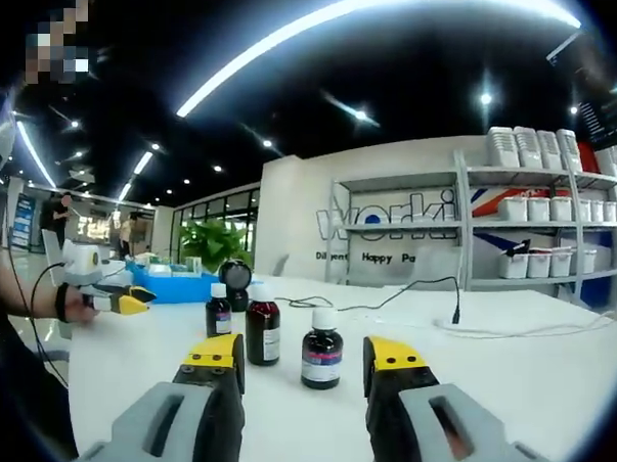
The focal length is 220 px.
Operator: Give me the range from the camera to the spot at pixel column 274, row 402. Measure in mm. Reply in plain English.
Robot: From the lens, the spot at pixel column 274, row 402 is about 171 millimeters away.
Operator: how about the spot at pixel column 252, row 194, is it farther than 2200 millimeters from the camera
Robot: yes
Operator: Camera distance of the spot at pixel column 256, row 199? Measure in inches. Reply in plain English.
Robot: Looking through the camera, the spot at pixel column 256, row 199 is about 185.4 inches away.
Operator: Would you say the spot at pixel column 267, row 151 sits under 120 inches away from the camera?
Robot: no
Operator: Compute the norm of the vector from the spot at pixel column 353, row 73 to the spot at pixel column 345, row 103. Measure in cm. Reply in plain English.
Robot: The 3D distance between the spot at pixel column 353, row 73 and the spot at pixel column 345, row 103 comes to 53.6 centimeters.
